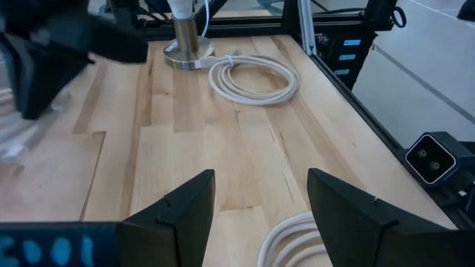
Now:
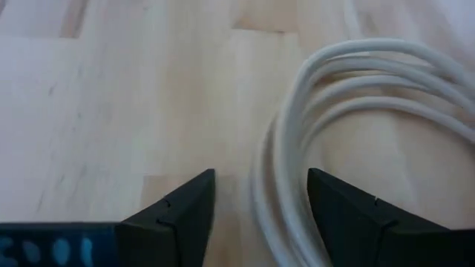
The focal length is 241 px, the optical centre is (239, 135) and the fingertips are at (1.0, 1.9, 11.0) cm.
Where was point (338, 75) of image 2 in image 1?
[290, 236]
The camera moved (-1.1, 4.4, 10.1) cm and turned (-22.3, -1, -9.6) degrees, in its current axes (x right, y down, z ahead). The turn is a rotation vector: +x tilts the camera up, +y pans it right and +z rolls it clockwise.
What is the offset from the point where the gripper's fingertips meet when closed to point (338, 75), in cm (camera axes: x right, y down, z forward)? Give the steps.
Same point in image 1: (290, 236)
Lens distortion: small
Without the rotation = (290, 236) rotated by (22.3, 1, 9.6) degrees = (281, 144)
Parallax in y = 144 − 75 = 69 px
Pixels from centre = 144 − 135 = 9 px
Depth = (focal length × move down − pixels from centre × move ahead) / parallax = (241 × 4.4 − 9 × 10.1) / 69 = (1060.4 − 90.9) / 69 = 969.5 / 69 = 14.1 cm
Right of the camera = (x − centre x) × depth / focal length = (338 − 239) × 14.1 / 241 = 5.8 cm
Down from the camera = (y − centre y) × depth / focal length = (75 − 135) × 14.1 / 241 = -3.5 cm
From the fingertips = (right, down, depth) − fingertips = (5.8, -3.5, 14.1) − (1.0, 1.9, 11.0) = (4.8, -5.4, 3.1) cm
Between the fingers? no
